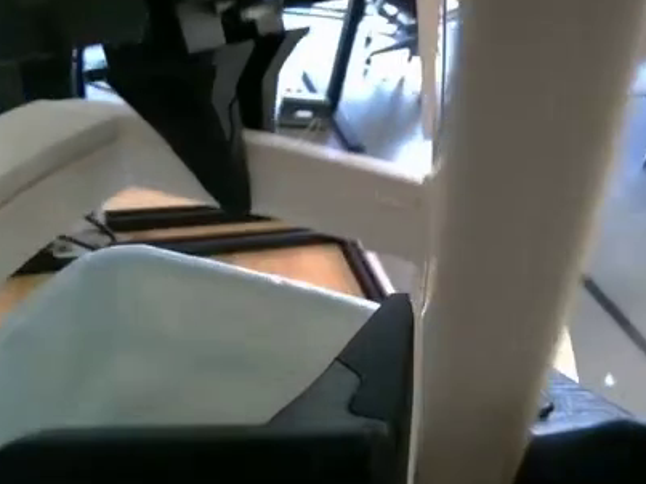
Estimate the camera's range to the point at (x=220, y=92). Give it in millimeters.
Close to 190 millimeters.
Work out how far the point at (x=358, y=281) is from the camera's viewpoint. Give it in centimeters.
It's 65.1 centimeters away.
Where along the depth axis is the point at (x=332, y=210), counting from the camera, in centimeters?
It's roughly 21.9 centimeters from the lens.
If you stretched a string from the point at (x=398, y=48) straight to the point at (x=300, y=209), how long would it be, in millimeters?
Somewhere around 3188 millimeters.
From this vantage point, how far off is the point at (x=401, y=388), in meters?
I'd estimate 0.066 meters.
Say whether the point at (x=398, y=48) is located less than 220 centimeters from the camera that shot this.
Nope
